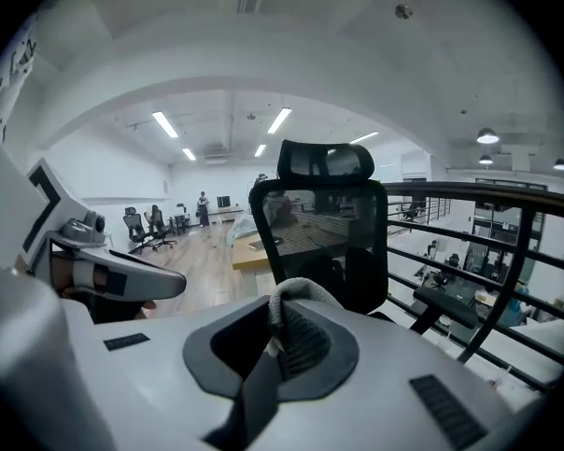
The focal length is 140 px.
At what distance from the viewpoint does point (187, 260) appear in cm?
228.7

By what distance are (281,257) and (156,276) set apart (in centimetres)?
33.4

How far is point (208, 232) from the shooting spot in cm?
427.8

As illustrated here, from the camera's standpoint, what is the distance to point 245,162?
198.43 inches

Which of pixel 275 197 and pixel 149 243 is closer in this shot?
pixel 275 197

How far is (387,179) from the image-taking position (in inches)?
160.84

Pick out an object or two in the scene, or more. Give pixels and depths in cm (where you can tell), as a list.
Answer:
- cloth [298, 288]: 10.3 cm
- dark armrest [447, 303]
- black railing [481, 228]

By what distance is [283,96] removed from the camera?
2.31 m

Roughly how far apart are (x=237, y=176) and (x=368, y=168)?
17.144ft

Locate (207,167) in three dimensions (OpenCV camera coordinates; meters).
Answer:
(-2.819, -2.224, 4.762)

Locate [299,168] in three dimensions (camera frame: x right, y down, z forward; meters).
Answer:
(0.056, -0.182, 0.430)

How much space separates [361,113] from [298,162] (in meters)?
2.18

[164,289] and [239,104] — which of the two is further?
[239,104]

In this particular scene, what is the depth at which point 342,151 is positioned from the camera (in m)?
0.47

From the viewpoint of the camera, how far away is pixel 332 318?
67mm

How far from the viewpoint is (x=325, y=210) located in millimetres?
451

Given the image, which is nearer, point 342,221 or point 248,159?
point 342,221

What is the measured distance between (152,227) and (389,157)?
283.55 inches
